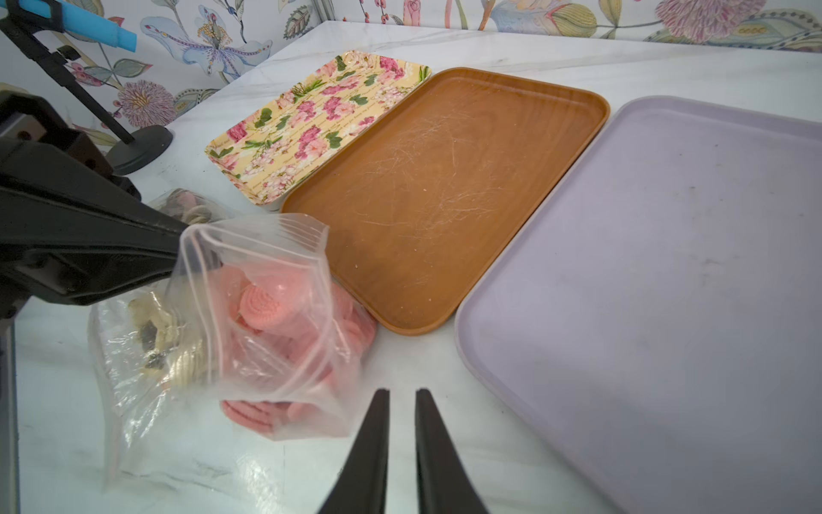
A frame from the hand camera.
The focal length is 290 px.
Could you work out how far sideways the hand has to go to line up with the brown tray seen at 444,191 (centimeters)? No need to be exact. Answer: 4 cm to the right, more or less.
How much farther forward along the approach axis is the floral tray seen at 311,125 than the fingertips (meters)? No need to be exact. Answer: 0.38 m ahead.
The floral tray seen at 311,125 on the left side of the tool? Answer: yes
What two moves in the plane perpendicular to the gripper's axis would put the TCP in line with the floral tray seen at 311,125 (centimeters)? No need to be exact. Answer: Shift 13 cm to the left and 5 cm up.
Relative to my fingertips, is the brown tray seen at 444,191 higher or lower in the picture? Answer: In the picture, the brown tray seen at 444,191 appears higher than the fingertips.
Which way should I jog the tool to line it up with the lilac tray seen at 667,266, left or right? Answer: Right, judging by the image.
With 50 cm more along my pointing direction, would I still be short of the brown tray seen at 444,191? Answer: no
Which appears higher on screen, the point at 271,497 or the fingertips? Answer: In the 2D image, the fingertips appear higher than the point at 271,497.
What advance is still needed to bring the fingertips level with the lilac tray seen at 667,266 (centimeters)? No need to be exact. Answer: Approx. 11 cm.
